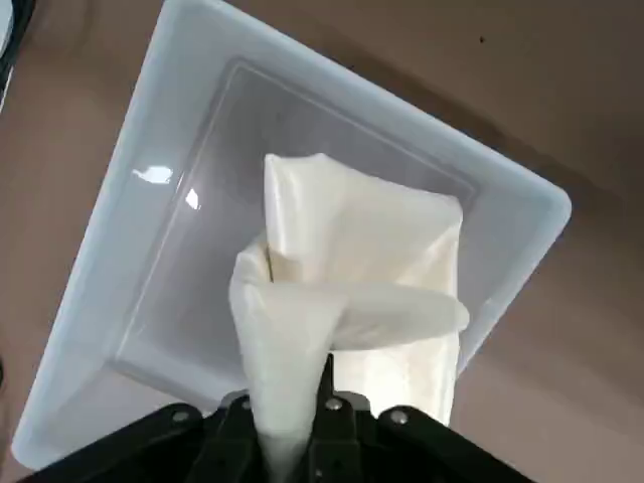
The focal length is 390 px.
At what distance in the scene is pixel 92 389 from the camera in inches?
13.00

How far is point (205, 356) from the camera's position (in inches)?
14.18

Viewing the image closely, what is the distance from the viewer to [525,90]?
0.290 metres

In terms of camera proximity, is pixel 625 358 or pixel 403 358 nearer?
pixel 403 358

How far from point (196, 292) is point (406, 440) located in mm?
279

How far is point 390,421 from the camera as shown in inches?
4.06

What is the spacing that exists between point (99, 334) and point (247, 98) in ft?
0.711

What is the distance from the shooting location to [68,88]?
0.966 ft

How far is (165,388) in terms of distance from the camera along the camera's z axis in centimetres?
36.8

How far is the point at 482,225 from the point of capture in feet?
0.947

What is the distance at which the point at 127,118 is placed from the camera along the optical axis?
0.695ft

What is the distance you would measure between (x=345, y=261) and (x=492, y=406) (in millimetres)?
289

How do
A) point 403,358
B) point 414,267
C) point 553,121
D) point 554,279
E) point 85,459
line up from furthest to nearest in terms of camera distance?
point 554,279 > point 553,121 > point 414,267 > point 403,358 > point 85,459

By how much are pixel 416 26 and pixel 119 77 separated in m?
0.224

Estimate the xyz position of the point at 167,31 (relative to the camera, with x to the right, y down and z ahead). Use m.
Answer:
(-0.080, -0.111, 0.199)

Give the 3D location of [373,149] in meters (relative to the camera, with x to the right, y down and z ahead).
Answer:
(0.039, -0.077, 0.307)
